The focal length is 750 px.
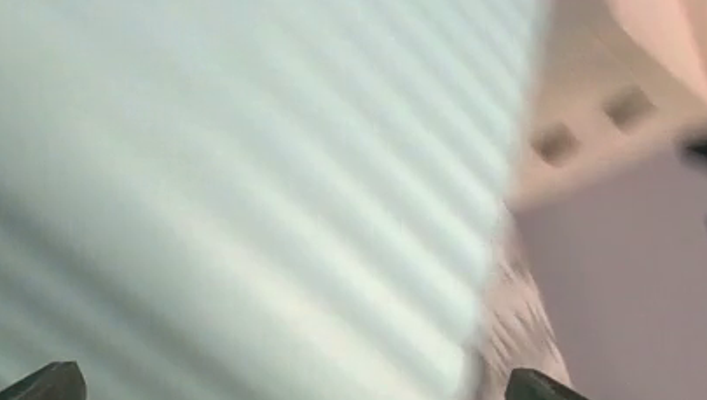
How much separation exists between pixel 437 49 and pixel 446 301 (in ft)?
0.437

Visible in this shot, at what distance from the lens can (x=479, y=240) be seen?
338 mm

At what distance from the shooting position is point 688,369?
86.8 cm

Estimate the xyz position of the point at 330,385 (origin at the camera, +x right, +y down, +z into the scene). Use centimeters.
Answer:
(-0.8, 6.2, 24.8)

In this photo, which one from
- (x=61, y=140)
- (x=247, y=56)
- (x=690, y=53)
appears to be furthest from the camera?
(x=690, y=53)

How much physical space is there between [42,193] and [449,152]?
0.191m

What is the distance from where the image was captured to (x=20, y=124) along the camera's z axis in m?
0.203

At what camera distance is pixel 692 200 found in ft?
2.830

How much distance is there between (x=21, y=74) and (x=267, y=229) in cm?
8.7

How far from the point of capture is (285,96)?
0.277 m

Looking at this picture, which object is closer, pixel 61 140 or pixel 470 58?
pixel 61 140

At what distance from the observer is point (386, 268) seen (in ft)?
0.929

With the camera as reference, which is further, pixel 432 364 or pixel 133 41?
pixel 432 364

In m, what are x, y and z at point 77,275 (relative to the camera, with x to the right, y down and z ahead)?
(-0.084, 0.023, 0.222)

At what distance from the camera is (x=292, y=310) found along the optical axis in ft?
0.798

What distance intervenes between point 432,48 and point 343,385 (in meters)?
0.185

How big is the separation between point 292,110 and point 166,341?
0.315 ft

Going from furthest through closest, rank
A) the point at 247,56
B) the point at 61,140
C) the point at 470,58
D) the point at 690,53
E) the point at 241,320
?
the point at 690,53
the point at 470,58
the point at 247,56
the point at 241,320
the point at 61,140

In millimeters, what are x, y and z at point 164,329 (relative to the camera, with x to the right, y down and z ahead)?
(-60, 41, 232)

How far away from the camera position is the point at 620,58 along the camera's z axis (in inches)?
25.94

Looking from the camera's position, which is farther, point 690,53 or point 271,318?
point 690,53

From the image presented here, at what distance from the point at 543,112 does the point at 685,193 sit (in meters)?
0.249

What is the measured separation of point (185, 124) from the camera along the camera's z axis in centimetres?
23.7
